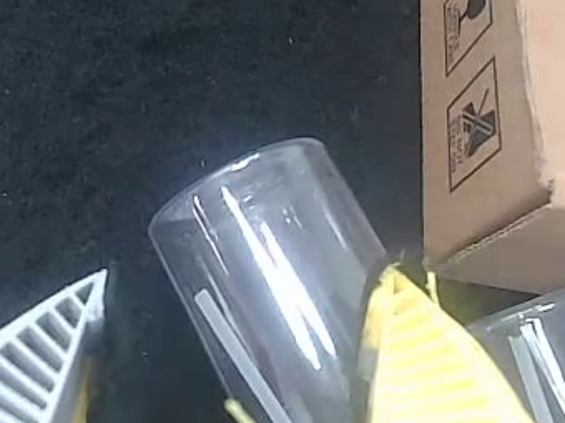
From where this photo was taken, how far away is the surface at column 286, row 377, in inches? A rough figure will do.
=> 5in, roughly.
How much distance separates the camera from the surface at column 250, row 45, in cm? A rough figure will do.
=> 21cm.
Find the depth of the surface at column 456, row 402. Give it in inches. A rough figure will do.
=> Approximately 4in.
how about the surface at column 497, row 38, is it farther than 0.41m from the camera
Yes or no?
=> No
